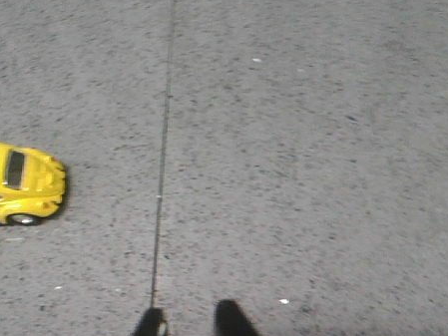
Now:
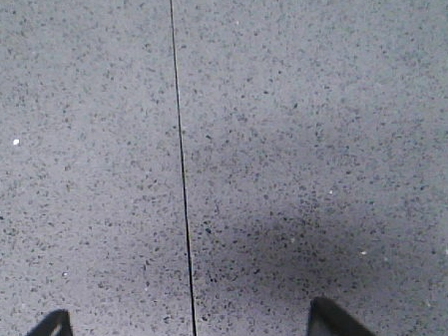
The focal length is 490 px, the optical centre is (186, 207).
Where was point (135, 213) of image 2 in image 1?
[114, 158]
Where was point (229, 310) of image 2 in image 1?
[194, 250]
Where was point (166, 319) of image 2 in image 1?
[126, 253]
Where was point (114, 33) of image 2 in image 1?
[124, 23]
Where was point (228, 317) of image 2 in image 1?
[192, 257]
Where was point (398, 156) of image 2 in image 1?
[384, 121]
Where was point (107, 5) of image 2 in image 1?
[122, 4]
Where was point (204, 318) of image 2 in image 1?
[166, 256]
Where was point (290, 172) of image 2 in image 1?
[272, 131]
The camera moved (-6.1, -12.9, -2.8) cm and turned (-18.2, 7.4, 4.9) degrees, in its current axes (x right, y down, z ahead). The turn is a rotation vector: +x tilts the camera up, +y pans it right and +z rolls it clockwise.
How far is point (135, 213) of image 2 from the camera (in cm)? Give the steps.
Match in image 1: (114, 158)
Lens distortion: small
Without the rotation = (114, 158) rotated by (18.2, -7.4, -4.9) degrees = (26, -4)
Parallax in y = -4 - 213 = -217 px
Pixels from centre = -4 - 207 = -211 px
Depth = (focal length * move down - pixels from centre * move ahead) / parallax = (490 * (-12.9) - (-211) * (-2.8)) / (-217) = (-6321 - 590.8) / (-217) = -6911.8 / (-217) = 31.9 cm
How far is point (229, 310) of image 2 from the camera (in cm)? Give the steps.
Match in image 1: (194, 250)
Lens distortion: small
Without the rotation = (194, 250) rotated by (18.2, -7.4, -4.9) degrees = (126, 94)
Parallax in y = 94 - 310 = -216 px
Pixels from centre = 94 - 207 = -113 px
Depth = (focal length * move down - pixels from centre * move ahead) / parallax = (490 * (-12.9) - (-113) * (-2.8)) / (-216) = (-6321 - 316.4) / (-216) = -6637.4 / (-216) = 30.7 cm
